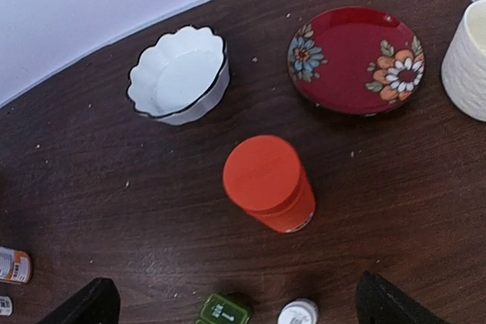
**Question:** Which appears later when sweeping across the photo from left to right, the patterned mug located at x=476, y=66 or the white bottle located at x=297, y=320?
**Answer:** the patterned mug

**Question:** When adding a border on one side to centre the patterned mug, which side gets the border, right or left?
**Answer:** right

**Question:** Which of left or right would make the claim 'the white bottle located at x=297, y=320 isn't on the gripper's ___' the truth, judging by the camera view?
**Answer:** left

